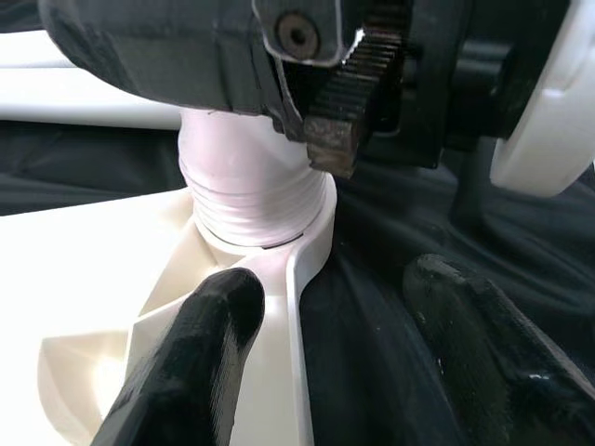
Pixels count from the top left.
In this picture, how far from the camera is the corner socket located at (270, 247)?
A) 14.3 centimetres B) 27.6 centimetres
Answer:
A
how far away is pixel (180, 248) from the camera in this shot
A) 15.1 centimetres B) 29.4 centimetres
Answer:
A
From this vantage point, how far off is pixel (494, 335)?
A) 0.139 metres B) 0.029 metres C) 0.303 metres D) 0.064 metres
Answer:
D
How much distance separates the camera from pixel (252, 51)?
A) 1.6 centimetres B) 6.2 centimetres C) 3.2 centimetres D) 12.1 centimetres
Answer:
B
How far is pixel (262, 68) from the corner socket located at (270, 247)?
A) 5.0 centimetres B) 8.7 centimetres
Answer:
B
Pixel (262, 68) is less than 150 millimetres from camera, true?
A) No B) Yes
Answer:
B
